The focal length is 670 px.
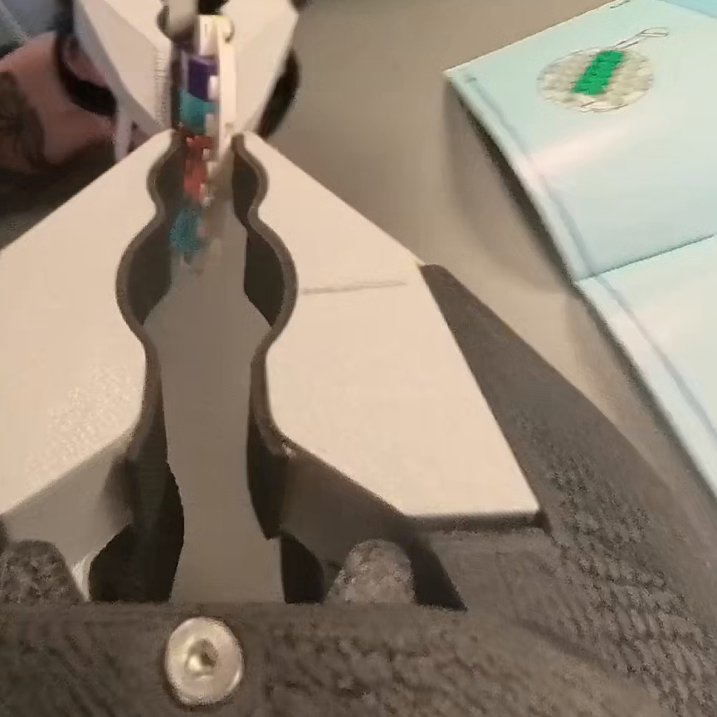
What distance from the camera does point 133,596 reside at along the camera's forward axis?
178 millimetres

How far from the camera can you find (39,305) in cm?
8.2

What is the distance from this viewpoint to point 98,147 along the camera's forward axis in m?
0.319

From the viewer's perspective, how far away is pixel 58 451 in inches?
2.71
